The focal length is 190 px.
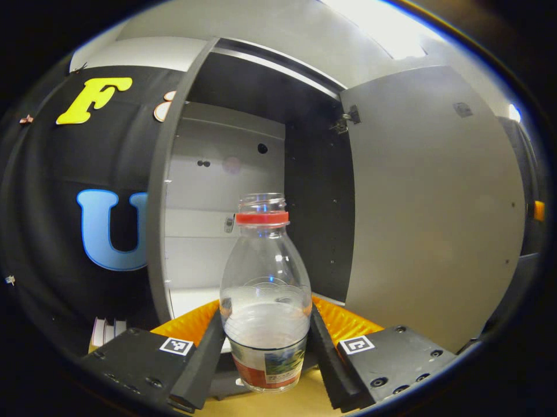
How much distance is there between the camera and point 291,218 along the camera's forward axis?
1.842ft

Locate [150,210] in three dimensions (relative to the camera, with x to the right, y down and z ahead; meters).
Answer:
(-0.121, 0.002, 0.146)

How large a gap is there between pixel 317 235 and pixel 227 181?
294 millimetres

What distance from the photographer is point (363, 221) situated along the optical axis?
348 mm

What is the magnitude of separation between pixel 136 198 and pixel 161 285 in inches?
19.51

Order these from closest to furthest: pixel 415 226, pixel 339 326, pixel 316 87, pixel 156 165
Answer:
pixel 339 326, pixel 156 165, pixel 415 226, pixel 316 87

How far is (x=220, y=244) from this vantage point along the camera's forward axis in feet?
1.527

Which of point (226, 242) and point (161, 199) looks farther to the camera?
point (226, 242)

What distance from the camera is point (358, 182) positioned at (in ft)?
1.190

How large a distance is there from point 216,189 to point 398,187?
17.04 inches

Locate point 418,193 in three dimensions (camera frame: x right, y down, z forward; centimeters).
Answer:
(24.2, -3.1, 25.3)

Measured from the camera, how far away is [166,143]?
15.4cm

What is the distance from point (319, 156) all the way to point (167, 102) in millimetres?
680

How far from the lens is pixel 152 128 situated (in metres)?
0.521

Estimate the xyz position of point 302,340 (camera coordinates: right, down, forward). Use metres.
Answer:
(0.018, 0.098, 0.093)

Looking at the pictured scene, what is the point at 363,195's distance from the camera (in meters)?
0.352

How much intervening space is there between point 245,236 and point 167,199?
1.309 ft

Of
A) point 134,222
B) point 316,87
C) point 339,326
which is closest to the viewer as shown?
point 339,326

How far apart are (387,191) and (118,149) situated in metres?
0.792

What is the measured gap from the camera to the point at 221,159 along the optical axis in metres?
0.490

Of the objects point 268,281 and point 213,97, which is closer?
point 268,281

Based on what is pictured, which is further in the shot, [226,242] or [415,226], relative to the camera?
[226,242]

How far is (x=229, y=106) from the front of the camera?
490 millimetres
